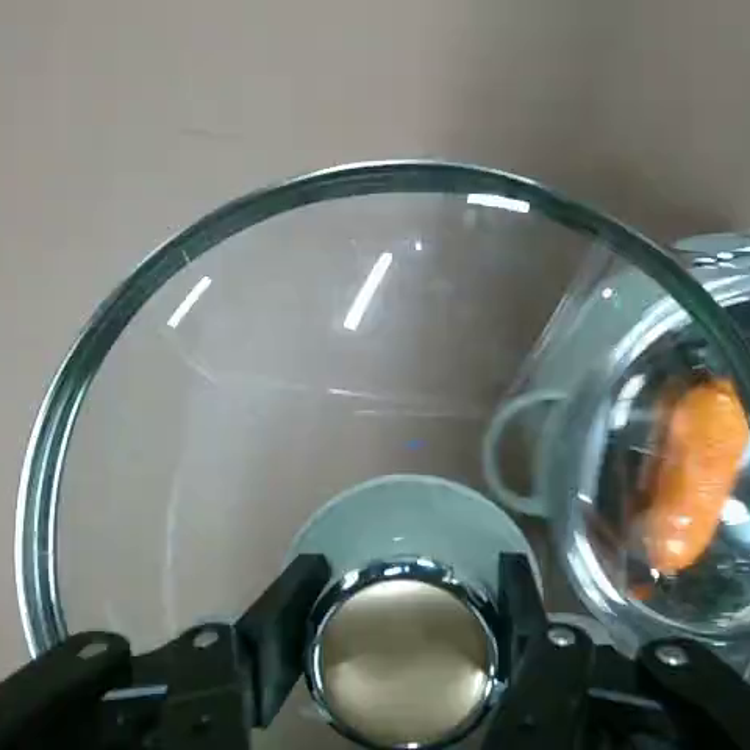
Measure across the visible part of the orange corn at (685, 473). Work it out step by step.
Real size ≈ 4.5 cm
Opposite edges: (657, 467), (733, 485)
Apparent size = √((733 − 657)² + (485 − 467)²) = 78 px
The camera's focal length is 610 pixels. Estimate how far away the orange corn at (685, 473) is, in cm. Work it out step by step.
Distance from the camera = focal length × real size ÷ apparent size = 610 × 4.5 ÷ 78 = 35.2 cm
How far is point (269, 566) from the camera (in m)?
0.442
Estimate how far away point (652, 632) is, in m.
0.343
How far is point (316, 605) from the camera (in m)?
0.132
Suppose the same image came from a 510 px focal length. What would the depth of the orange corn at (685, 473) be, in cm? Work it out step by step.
Distance from the camera = focal length × real size ÷ apparent size = 510 × 4.5 ÷ 78 = 29.4 cm
